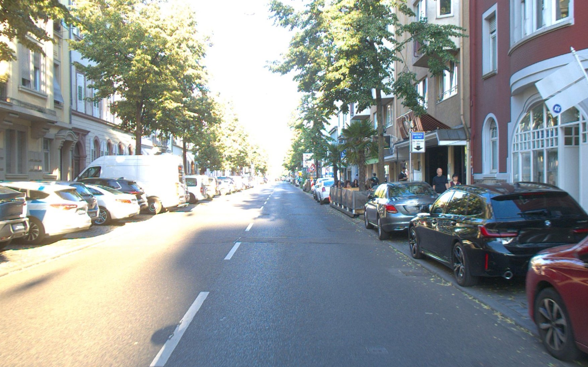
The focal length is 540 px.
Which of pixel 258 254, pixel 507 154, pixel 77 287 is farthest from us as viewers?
pixel 507 154

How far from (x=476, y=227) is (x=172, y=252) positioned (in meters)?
6.91

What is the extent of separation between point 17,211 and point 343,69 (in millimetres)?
10765

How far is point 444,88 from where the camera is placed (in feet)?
83.6

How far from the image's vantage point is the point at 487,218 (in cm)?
746

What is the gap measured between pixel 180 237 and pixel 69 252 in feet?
11.2

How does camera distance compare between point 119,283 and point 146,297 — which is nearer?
point 146,297

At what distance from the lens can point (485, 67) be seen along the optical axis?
20.1 metres

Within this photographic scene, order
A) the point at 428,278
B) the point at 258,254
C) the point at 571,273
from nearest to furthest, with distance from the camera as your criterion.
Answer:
1. the point at 571,273
2. the point at 428,278
3. the point at 258,254

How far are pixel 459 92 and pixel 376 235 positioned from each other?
10.1 meters

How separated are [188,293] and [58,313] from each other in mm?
1688

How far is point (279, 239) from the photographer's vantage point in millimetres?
14330

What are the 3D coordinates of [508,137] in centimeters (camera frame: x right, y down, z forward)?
(722, -149, 1820)

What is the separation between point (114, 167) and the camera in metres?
24.7

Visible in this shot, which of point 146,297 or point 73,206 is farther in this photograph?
point 73,206

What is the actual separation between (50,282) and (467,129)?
57.2 ft

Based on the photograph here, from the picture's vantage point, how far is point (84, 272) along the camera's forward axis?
9.63 m

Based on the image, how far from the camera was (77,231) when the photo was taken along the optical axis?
1369 centimetres

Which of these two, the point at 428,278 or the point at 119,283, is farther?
the point at 428,278

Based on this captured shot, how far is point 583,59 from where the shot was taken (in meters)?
13.2

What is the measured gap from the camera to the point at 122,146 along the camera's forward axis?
4098cm

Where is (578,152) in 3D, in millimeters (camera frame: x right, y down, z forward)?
(7717, -807, 14612)

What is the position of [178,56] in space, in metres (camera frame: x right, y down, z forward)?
(-5.10, -5.34, 23.82)
